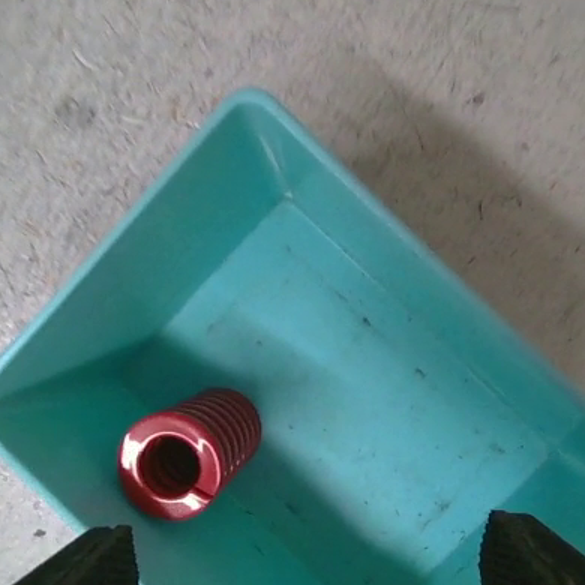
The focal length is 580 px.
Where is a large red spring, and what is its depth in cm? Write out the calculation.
Position in the image: (185, 450)
Edges: (153, 414), (224, 485)
Size in pixels = √((224 − 153)² + (485 − 414)²) = 100 px
Physical size ≈ 2.7 cm
Depth = focal length × physical size ÷ size in pixels = 580 × 2.7 ÷ 100 = 15.7 cm
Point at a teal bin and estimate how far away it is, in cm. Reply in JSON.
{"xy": [258, 275], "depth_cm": 20.1}
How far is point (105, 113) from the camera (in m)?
0.204
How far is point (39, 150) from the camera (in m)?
0.207
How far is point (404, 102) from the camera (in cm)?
19.4
